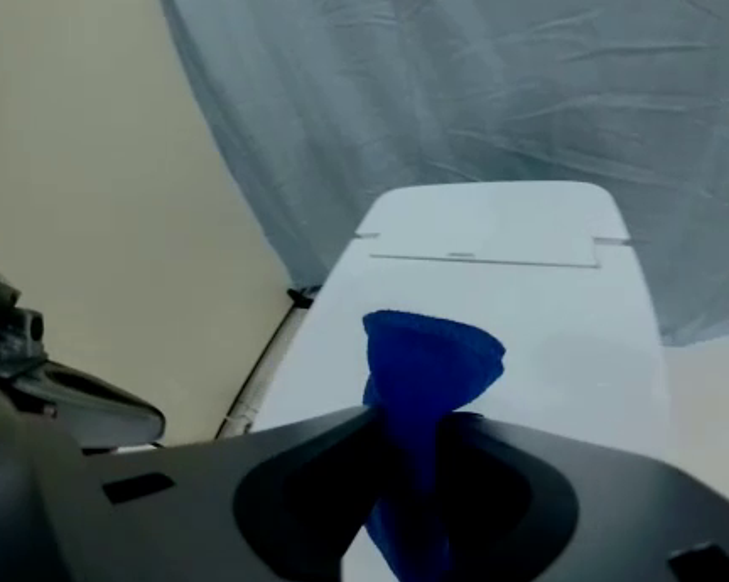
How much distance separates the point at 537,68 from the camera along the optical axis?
10.86 inches

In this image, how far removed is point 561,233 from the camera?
0.258 metres

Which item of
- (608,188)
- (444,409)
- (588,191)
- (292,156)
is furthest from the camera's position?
(292,156)

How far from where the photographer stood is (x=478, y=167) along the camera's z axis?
46.3cm

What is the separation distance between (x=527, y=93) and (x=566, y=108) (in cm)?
7.6

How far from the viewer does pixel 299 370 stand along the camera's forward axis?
28.7 centimetres

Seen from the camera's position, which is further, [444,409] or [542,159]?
[542,159]

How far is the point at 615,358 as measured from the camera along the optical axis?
154mm

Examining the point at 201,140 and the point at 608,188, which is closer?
the point at 608,188

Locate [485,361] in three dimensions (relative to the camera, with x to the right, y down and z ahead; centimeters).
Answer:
(5.2, 3.2, 10.1)

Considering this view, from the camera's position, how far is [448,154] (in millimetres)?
477

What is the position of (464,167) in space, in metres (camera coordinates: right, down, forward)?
(0.208, -0.265, 0.479)

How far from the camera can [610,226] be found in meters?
0.229

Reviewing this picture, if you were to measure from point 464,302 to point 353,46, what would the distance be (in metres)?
0.543

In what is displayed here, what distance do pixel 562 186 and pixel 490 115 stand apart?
0.197 m

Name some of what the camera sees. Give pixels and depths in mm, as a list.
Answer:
- white toilet lid (544, 302): 219 mm
- cloth (431, 355): 105 mm

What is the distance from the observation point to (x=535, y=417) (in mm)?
163

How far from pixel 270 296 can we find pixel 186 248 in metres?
0.382
